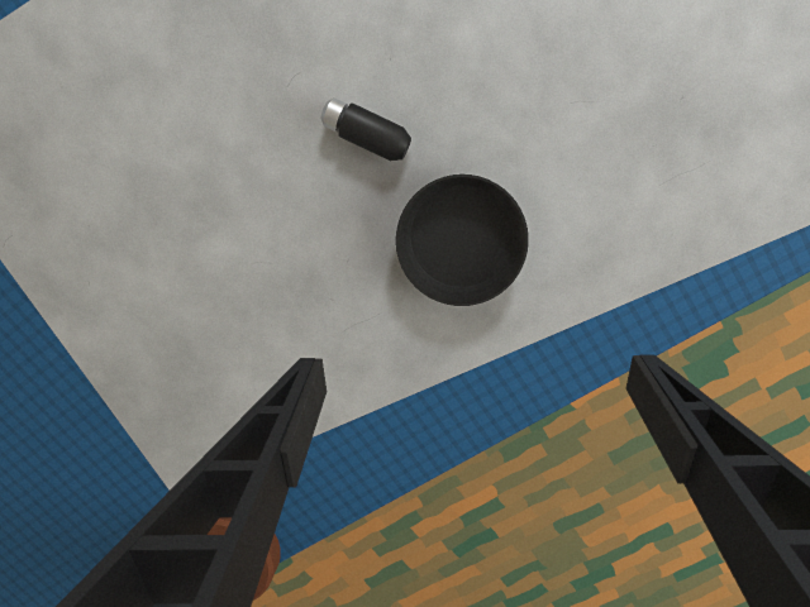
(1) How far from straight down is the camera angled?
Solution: 18 deg
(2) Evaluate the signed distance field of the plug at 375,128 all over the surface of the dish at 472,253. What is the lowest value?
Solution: 1in
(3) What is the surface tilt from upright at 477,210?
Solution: 90 deg
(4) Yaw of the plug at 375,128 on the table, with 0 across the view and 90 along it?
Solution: 23 deg
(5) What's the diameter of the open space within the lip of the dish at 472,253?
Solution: 3in
